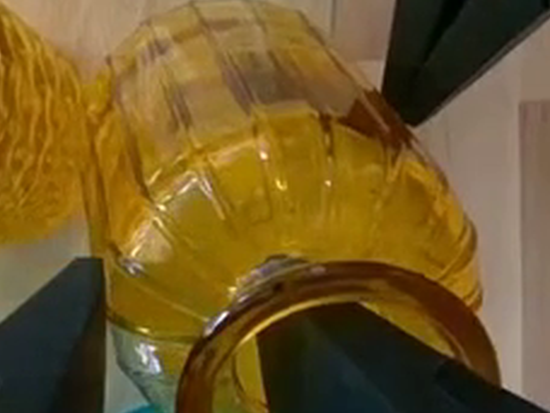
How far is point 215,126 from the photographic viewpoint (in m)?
0.105

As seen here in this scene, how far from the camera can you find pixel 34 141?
0.161 metres

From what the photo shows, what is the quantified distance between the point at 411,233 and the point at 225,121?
28 millimetres

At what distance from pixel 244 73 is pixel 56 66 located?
0.083 meters

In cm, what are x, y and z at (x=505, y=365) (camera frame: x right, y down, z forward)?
(9.0, 6.4, 34.3)

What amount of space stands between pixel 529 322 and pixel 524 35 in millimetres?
222

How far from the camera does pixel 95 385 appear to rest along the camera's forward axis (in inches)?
3.38

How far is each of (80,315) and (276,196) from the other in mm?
31

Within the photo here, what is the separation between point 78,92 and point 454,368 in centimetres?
14.4

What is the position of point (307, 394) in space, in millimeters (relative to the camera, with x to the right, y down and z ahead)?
(3, 20, 89)

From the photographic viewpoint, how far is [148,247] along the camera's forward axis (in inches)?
4.07

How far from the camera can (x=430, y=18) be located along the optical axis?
5.64 inches

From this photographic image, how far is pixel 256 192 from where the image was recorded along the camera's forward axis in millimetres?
102

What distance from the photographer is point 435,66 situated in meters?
0.147

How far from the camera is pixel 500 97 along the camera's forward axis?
0.345 meters

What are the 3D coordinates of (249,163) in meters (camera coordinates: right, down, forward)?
(-0.004, -0.006, 0.102)

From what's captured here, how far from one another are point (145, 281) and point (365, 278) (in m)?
0.028

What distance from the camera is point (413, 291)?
0.339ft
